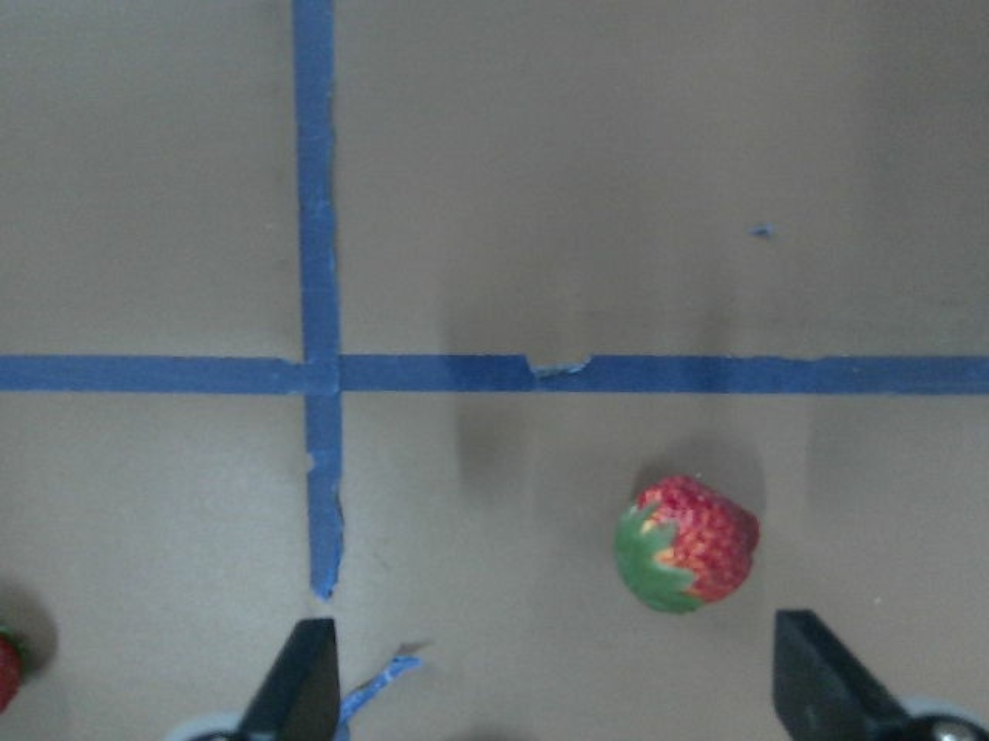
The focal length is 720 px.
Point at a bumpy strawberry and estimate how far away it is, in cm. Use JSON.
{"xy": [685, 541], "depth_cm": 16.5}
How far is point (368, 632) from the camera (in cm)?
20.1
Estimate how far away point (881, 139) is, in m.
0.174
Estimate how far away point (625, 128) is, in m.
0.176
